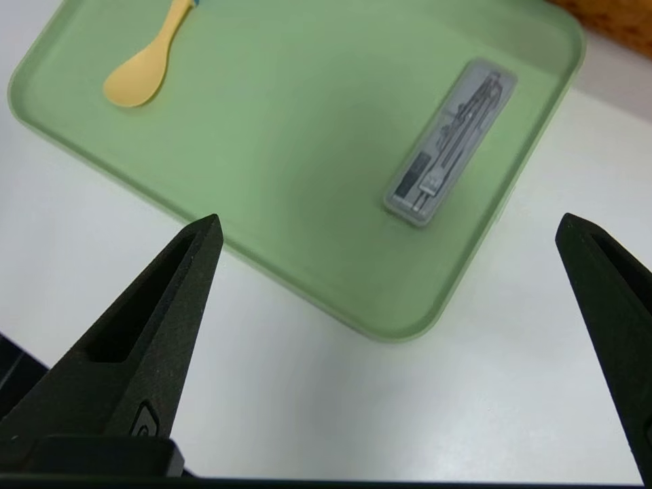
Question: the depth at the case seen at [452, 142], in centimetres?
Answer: 30.3 centimetres

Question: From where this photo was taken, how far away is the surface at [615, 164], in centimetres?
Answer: 29.5 centimetres

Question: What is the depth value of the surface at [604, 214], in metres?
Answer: 0.290 metres

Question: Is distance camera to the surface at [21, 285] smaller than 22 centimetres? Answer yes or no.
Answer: No

